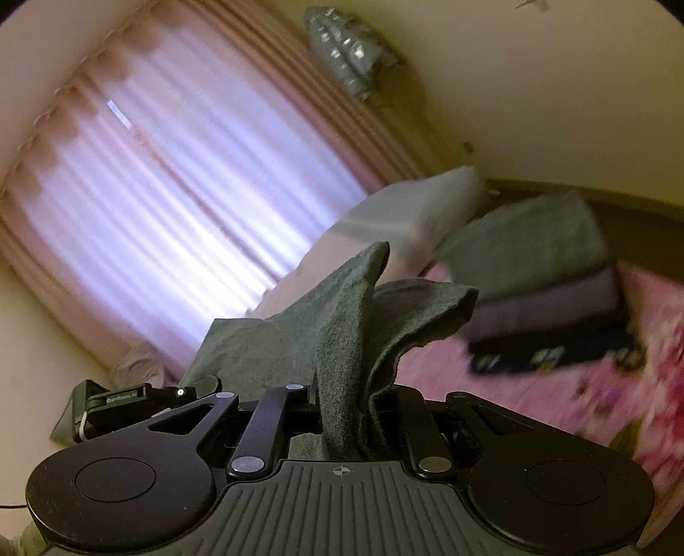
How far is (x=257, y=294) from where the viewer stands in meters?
1.952

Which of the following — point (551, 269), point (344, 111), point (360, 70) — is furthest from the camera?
point (344, 111)

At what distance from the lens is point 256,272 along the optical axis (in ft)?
6.262

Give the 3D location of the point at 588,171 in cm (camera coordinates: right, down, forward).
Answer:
(123.3, -63.9, 114.5)

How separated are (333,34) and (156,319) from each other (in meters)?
2.028

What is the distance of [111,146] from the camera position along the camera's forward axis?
1457 millimetres

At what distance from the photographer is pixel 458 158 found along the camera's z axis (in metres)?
2.042

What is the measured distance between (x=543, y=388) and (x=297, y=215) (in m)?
1.676

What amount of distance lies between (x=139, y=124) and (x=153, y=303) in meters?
1.151

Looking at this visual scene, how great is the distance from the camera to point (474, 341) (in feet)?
1.637

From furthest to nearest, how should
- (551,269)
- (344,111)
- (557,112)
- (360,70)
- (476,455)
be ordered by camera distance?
1. (344,111)
2. (360,70)
3. (557,112)
4. (551,269)
5. (476,455)

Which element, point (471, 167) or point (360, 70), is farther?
point (360, 70)

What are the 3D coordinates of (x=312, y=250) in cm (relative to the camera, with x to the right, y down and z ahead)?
(-12.2, -21.6, 140.6)

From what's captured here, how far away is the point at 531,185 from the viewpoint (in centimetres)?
165.5

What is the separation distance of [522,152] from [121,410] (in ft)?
6.591

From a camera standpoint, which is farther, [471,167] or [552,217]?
[471,167]

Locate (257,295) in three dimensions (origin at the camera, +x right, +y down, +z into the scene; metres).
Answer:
(-0.514, -0.028, 1.954)

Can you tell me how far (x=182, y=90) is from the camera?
1.469m

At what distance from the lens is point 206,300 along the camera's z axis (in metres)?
1.888

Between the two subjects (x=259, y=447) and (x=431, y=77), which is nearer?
(x=259, y=447)

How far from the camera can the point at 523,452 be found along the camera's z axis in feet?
0.185

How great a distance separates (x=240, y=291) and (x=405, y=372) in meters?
1.465

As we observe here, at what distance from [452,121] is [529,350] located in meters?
1.832
